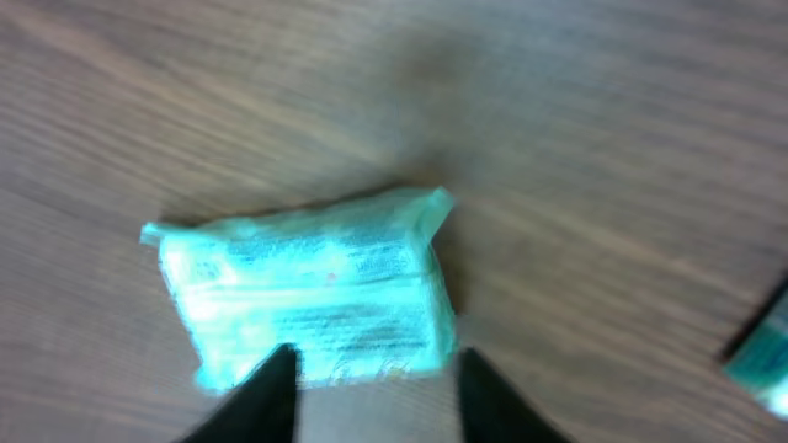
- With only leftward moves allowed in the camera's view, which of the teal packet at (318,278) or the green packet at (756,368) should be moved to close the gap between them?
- The green packet
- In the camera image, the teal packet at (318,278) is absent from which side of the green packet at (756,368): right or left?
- Right
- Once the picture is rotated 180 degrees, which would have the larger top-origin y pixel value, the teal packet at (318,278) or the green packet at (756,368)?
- The teal packet
